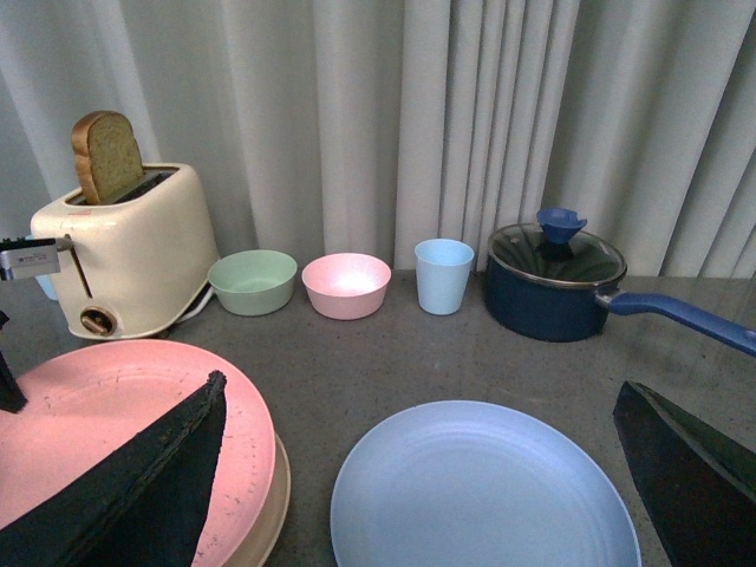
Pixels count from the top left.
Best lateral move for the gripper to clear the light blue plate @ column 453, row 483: left.
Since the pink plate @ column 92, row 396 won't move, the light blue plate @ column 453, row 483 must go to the left in the image to meet it.
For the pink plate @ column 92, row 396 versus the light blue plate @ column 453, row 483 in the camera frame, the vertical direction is up.
